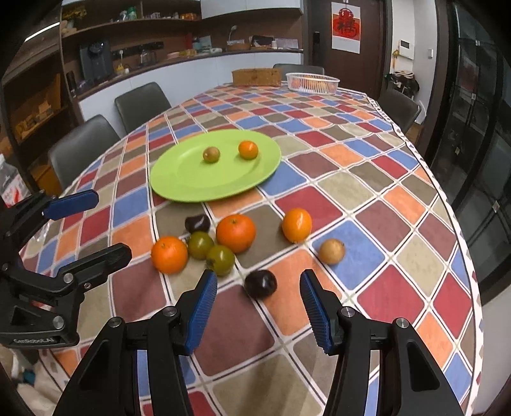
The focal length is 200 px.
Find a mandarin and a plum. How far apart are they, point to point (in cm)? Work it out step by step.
Mandarin: at (248, 149), depth ≈ 30.4 cm
Plum: at (197, 223), depth ≈ 21.0 cm
Difference in the image plane ≈ 12.8 cm
Depth difference = 30.4 - 21.0 = 9.4 cm
Distance = √(difference in the image plane² + depth difference²) = √(12.8² + 9.4²) = 15.9 cm
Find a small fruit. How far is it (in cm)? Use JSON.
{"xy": [211, 154], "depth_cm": 30.4}
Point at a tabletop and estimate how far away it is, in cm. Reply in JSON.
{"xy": [399, 298], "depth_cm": 15.5}
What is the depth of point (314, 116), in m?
0.487
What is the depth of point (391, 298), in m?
0.157
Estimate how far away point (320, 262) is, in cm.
19.3
